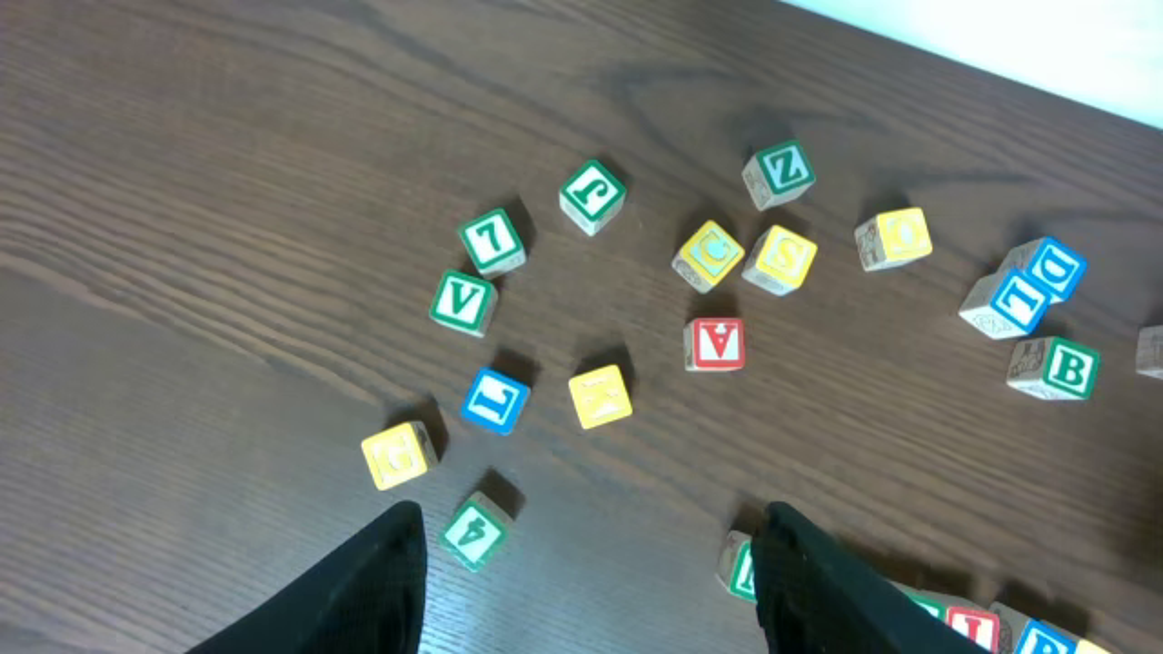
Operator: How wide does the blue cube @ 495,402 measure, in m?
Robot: 0.030
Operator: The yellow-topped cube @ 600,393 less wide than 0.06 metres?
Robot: Yes
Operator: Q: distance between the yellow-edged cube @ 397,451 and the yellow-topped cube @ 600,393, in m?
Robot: 0.120
